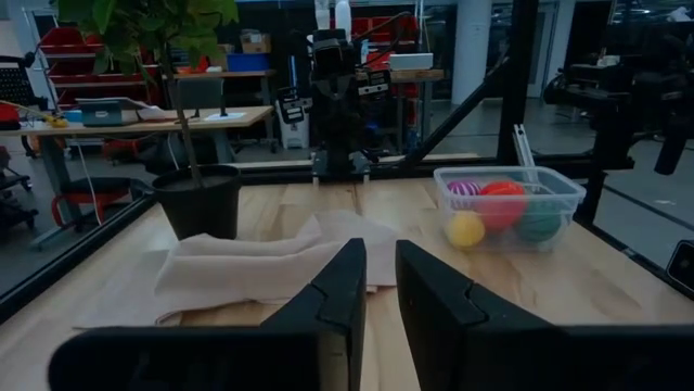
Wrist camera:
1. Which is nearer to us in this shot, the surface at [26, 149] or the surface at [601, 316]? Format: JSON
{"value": "surface at [601, 316]"}
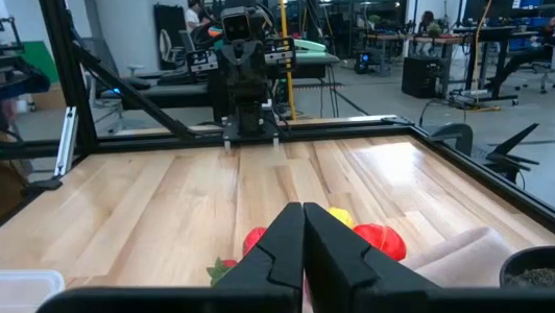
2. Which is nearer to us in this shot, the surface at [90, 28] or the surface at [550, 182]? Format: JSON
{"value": "surface at [550, 182]"}
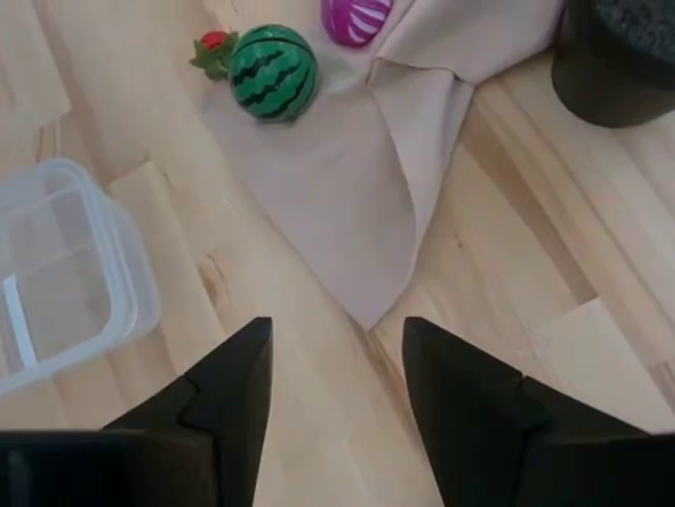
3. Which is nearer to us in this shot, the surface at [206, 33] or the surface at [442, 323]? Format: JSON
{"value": "surface at [442, 323]"}
